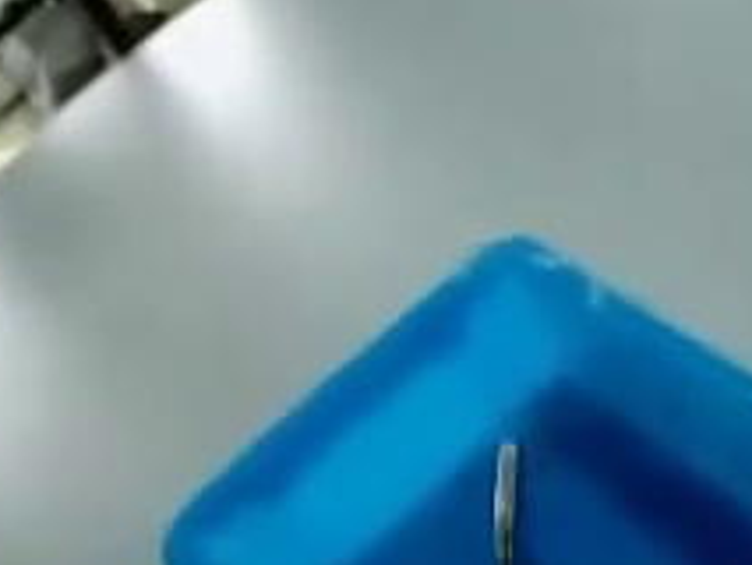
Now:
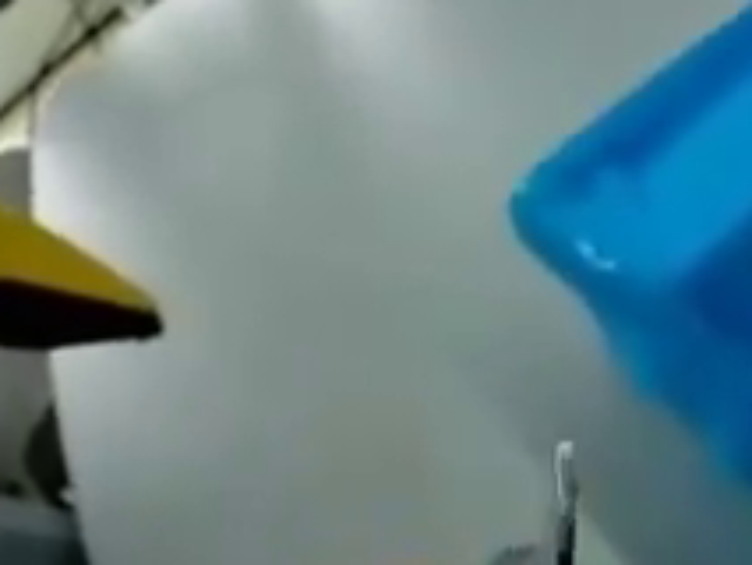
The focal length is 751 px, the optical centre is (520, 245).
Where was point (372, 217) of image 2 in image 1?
[144, 447]
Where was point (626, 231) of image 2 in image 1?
[279, 541]
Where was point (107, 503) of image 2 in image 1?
out of view
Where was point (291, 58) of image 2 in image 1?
[108, 246]
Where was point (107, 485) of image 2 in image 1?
out of view
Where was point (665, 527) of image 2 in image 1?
out of view
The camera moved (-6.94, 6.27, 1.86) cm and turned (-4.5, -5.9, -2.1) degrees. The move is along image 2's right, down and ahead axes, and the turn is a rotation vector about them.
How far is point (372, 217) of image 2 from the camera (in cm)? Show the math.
Same point in image 1: (144, 447)
Lens distortion: too large to triangulate
Depth ≈ 26.0 cm
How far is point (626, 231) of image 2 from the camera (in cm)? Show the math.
Same point in image 1: (279, 541)
Lens distortion: too large to triangulate
Depth ≈ 16.7 cm
